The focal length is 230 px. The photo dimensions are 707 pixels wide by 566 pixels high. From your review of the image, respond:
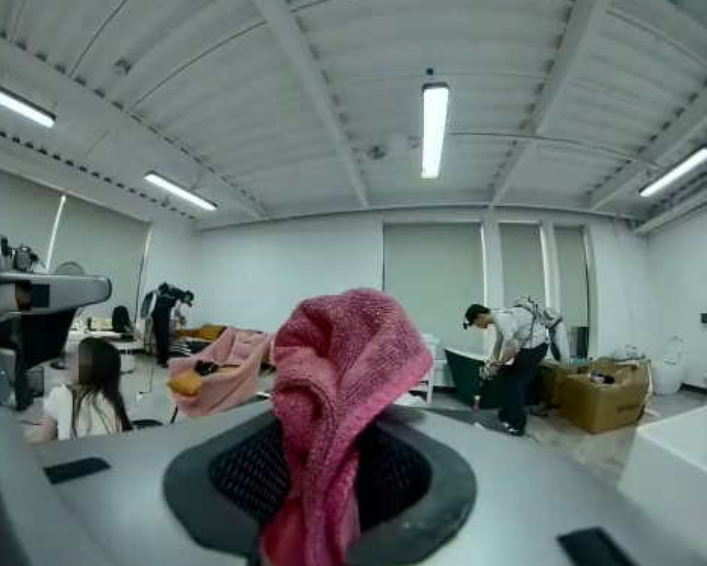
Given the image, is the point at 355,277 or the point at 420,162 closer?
the point at 420,162

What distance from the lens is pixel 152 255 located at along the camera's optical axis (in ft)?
11.088

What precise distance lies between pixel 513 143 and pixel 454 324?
7.976 feet

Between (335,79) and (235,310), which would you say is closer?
(335,79)

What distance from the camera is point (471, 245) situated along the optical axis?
3321 mm

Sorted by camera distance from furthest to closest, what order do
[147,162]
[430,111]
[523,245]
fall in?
[523,245]
[147,162]
[430,111]

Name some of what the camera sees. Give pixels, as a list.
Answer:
- cloth (335, 397)

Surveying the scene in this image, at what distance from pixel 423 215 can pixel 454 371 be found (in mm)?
2299

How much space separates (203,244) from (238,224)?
3.281 ft

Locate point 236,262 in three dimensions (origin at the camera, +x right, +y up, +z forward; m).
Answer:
(-2.225, 0.400, 4.018)

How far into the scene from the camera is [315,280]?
12.059 ft

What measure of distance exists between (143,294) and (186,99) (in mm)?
3634

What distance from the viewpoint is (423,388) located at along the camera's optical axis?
2.772 meters

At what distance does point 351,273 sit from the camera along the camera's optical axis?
11.777 ft

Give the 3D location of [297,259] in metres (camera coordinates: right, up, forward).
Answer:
(-0.947, 0.402, 3.782)

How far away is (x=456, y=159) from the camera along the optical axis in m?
2.470

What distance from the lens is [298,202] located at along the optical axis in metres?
3.689

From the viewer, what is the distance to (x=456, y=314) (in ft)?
10.645
